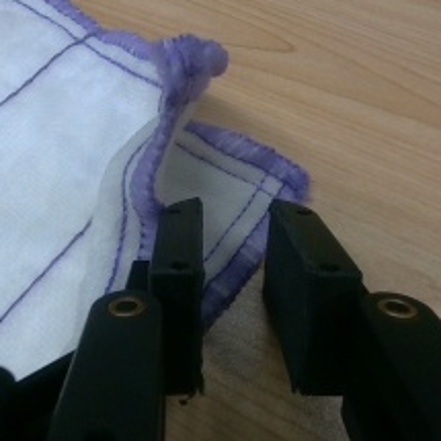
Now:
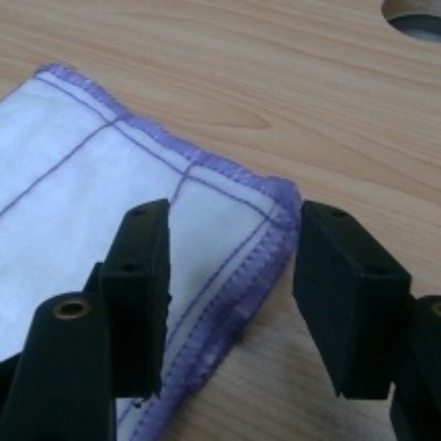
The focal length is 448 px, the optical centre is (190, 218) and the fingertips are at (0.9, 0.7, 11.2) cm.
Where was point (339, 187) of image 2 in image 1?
[376, 123]
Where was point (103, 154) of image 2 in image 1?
[73, 77]
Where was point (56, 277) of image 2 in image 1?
[22, 222]
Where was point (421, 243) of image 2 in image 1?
out of view
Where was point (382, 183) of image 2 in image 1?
[426, 121]
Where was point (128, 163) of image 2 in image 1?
[104, 86]
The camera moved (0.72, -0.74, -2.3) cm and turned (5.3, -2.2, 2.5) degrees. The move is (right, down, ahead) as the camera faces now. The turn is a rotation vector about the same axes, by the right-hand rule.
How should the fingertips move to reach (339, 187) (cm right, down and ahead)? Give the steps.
Match in image 1: (376, 123)
Lens distortion: small
With the camera's turn undone = (376, 123) rotated by (-5.3, 2.2, -2.5) degrees = (390, 156)
Disparity in x = 390 − 339 = 51 px
Pixels from centre = 390 − 190 = 200 px
Depth = (focal length × move right − pixels from centre × move ahead) ÷ disparity = (448 × 0.72 − 200 × (-2.3)) ÷ 51 = (322.56 − (-460)) ÷ 51 = 782.56 ÷ 51 = 15.3 cm
Right of the camera = (x − centre x) × depth ÷ focal length = (339 − 190) × 15.3 ÷ 448 = 5.1 cm
Down from the camera = (y − centre y) × depth ÷ focal length = (187 − 218) × 15.3 ÷ 448 = -1.1 cm
From the fingertips = (right, down, depth) − fingertips = (5.1, -1.1, 15.3) − (0.9, 0.7, 11.2) = (4.2, -1.8, 4.1) cm
Is that point where the fingertips would close? no
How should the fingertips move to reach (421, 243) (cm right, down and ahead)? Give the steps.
Match in image 1: out of view, so can't triangulate
Depth by eye ≈ 14.4 cm
Right of the camera = (x − centre x) × depth ÷ focal length = (421 − 190) × 14.4 ÷ 448 = 7.4 cm
Down from the camera = (y − centre y) × depth ÷ focal length = (243 − 218) × 14.4 ÷ 448 = 0.8 cm
From the fingertips = (right, down, depth) − fingertips = (7.4, 0.8, 14.4) − (0.9, 0.7, 11.2) = (6.5, 0.1, 3.2) cm
Is that point where the fingertips would close? no
